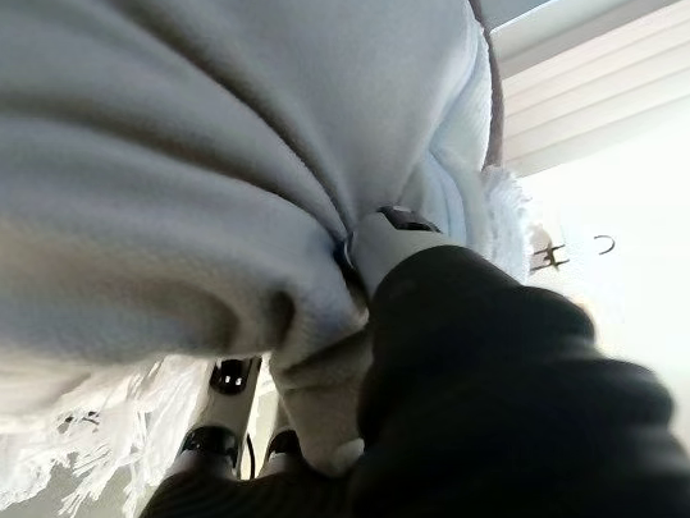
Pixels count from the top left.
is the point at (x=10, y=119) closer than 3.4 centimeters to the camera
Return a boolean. False
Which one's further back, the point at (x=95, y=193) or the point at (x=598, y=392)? The point at (x=95, y=193)
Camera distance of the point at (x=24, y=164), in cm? 6.7 centimeters
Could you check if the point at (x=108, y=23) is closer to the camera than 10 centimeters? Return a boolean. True
